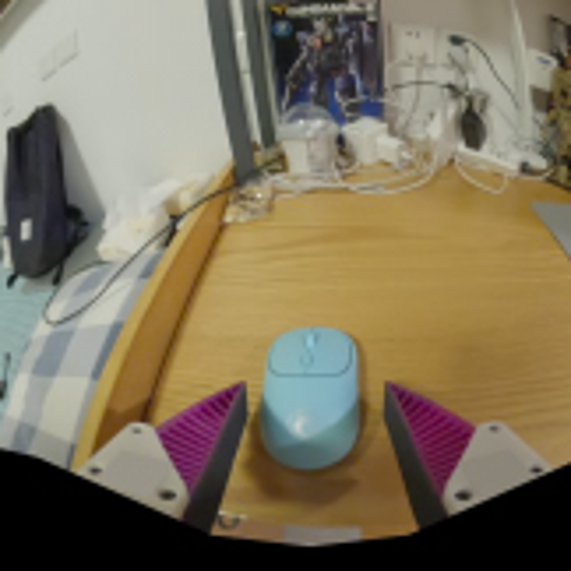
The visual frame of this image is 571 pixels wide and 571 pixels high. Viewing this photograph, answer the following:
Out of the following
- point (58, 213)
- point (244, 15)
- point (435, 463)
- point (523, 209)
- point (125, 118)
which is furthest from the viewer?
point (58, 213)

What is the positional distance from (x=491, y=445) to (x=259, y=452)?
0.15 m

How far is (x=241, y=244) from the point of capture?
1.184 ft

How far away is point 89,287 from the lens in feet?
1.37

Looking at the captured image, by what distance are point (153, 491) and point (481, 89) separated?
721mm

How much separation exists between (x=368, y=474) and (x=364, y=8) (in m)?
0.59

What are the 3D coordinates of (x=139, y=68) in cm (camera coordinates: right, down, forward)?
(-34.8, -48.0, 50.7)

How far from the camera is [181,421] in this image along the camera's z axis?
118mm

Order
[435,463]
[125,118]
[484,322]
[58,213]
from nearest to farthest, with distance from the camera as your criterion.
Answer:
1. [435,463]
2. [484,322]
3. [125,118]
4. [58,213]

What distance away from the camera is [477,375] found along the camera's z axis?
0.640ft

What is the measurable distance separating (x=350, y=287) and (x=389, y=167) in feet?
0.91

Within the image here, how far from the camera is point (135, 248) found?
516mm

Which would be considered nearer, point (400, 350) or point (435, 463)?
point (435, 463)

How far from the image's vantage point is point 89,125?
0.61 meters

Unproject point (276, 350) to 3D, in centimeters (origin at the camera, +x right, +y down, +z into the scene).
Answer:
(-0.7, 4.8, 22.2)

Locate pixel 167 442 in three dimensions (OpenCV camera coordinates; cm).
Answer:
(-4.6, 5.9, 9.9)

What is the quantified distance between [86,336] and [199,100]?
1.721 feet

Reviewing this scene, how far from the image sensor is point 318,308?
27.3 cm

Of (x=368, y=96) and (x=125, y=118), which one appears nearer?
(x=368, y=96)

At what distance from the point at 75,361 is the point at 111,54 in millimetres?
674

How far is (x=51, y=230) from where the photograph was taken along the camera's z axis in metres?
0.63

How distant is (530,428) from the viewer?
0.15 m

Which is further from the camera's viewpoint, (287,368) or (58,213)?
(58,213)
